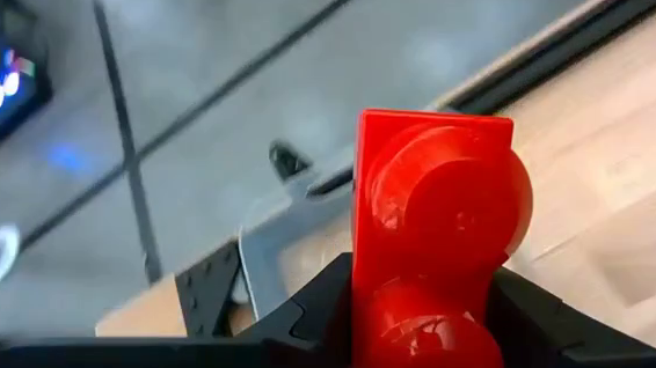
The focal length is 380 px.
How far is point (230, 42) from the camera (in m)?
1.833
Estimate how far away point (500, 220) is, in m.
0.069
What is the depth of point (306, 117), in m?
1.524
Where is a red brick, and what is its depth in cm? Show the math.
Pixel: (431, 273)
Opposite edges: (354, 258), (502, 264)
Apparent span = √((502 − 354)² + (264 − 258)²) = 148 px
Physical span ≈ 3.0 cm
Depth = focal length × physical span / apparent span = 380 × 3.0 / 148 = 7.7 cm
